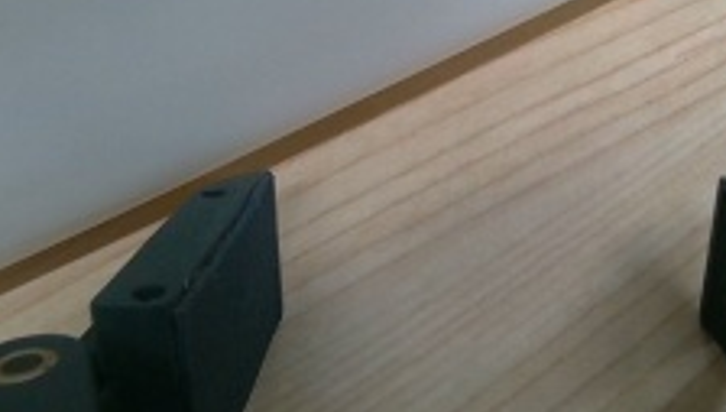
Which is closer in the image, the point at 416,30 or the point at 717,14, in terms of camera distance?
the point at 416,30

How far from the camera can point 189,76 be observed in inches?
3.60

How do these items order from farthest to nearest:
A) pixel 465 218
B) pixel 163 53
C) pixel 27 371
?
pixel 465 218
pixel 163 53
pixel 27 371

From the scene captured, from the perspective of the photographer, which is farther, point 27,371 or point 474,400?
point 474,400

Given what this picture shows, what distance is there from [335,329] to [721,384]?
0.184 feet

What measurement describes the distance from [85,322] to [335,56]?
0.054m

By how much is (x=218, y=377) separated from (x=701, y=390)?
0.067 m

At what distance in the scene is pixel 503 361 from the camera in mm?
101

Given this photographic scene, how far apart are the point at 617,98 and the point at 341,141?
0.162ft

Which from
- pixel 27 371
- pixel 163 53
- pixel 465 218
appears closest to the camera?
pixel 27 371

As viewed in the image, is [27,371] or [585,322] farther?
[585,322]

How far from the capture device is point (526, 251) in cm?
10.9

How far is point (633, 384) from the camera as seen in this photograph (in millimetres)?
98

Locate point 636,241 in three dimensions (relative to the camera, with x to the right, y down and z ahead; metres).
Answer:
(0.043, 0.006, 0.108)

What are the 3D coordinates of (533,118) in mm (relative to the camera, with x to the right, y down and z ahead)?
(30, -15, 120)

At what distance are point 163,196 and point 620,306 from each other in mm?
70

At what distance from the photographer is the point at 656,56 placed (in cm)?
12.5

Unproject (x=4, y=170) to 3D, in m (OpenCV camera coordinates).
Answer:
(-0.043, -0.004, 0.089)

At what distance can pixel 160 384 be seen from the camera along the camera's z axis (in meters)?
0.066

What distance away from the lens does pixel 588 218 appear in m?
0.110

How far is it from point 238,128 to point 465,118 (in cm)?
4.0

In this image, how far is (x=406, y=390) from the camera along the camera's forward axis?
0.328ft

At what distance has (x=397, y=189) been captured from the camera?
0.115 metres
